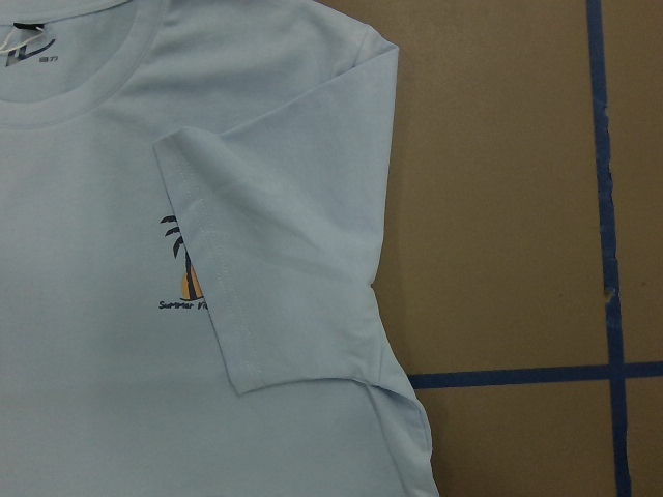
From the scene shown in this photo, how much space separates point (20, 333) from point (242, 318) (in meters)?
0.15

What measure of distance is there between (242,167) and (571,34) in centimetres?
23.8

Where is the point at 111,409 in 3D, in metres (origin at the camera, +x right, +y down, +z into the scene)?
(-0.148, 0.109, 0.319)

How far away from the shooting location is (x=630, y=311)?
315 mm

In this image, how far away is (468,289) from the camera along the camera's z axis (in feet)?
1.04

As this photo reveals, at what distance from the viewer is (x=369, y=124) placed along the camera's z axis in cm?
31.9

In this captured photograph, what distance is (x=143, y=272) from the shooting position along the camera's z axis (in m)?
0.32

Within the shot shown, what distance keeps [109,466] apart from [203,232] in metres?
0.17

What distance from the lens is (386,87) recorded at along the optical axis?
319 millimetres

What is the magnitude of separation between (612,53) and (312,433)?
1.063 ft

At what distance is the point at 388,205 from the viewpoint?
321 mm

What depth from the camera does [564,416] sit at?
31.5 cm

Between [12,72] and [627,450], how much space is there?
0.49 m

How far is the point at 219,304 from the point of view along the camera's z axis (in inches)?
12.56

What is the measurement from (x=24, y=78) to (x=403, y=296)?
0.30 metres

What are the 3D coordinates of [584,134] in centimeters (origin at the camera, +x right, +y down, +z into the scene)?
(16.8, -7.6, 32.0)

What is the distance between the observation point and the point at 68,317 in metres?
0.32

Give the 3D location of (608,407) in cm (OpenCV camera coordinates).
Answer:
(18.1, 10.6, 31.4)
